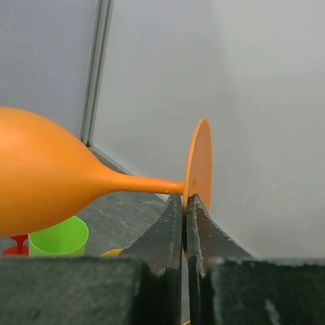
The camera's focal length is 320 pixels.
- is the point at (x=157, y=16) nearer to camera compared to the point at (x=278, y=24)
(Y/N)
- N
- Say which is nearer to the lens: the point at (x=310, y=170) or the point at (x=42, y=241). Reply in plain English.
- The point at (x=42, y=241), it seems.
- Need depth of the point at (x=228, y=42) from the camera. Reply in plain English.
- About 26.9 inches from the camera.
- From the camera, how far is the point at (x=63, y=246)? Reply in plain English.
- Around 20.8 inches.
